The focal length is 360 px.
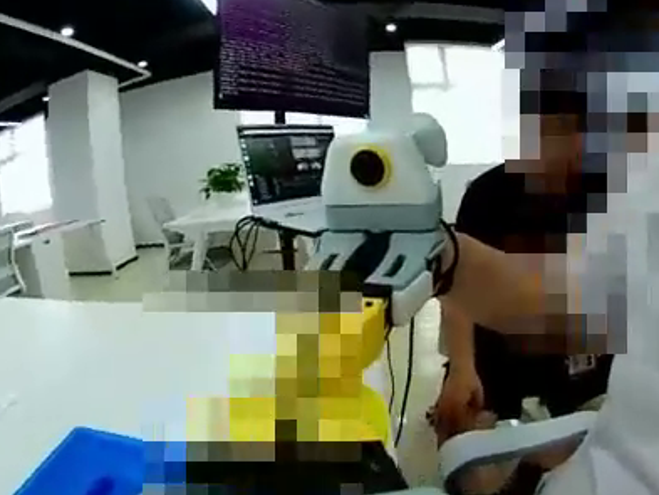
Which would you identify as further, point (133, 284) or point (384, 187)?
point (133, 284)

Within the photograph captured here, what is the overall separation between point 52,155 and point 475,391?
4752 millimetres

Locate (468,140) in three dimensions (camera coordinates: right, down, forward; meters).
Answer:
(1.716, -1.276, 3.924)

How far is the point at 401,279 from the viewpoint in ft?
0.63

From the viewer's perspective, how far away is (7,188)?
3.69 metres

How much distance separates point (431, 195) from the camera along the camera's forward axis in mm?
215

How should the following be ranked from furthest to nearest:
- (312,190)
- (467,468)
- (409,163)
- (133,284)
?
(133,284)
(312,190)
(467,468)
(409,163)

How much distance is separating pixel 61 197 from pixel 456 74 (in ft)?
16.78

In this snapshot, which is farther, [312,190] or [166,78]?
[166,78]

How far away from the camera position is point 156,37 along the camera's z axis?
315.1cm

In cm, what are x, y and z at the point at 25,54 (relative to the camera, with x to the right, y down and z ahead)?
(-322.8, -212.6, 231.8)

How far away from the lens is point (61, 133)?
126.76 inches

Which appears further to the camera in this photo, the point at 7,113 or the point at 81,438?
the point at 7,113

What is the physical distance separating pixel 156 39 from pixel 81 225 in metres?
2.27

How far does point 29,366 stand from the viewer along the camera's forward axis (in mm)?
459

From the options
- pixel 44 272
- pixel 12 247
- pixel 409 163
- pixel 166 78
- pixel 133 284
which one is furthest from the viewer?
pixel 166 78

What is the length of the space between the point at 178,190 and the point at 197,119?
1.01 metres

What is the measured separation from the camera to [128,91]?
423.7 centimetres

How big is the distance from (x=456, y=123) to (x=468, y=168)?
1.840 feet

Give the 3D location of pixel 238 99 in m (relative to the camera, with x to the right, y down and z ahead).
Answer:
(-0.198, -0.333, 0.727)

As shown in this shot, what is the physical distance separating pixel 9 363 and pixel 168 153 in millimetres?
4539

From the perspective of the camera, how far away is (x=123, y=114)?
4291 mm

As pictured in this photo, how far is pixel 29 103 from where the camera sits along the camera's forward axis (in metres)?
3.37
